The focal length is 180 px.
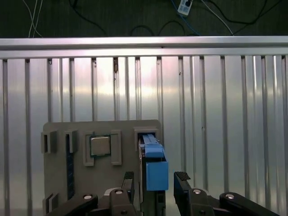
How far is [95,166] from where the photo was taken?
0.31 m

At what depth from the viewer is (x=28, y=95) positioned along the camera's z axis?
0.32m

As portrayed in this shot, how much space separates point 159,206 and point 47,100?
10.51 inches

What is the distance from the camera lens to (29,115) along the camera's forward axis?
322 mm

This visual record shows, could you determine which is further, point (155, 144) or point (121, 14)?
point (121, 14)

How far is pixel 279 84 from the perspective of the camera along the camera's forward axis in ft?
1.10

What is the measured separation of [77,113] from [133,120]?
4.05 inches

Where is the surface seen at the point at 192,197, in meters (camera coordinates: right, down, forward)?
(0.030, 0.052, 0.107)

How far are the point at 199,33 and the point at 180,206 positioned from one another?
125.6 cm

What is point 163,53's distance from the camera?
0.33 metres

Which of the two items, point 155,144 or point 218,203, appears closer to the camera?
point 218,203

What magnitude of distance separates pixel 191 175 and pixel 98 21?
3.798 feet

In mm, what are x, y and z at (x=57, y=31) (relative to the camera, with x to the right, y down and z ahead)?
(-563, -517, 1156)

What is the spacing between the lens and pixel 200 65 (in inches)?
13.17

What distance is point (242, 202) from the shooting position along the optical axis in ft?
0.34

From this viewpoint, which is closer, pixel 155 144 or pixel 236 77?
pixel 155 144

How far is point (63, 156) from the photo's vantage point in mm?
311
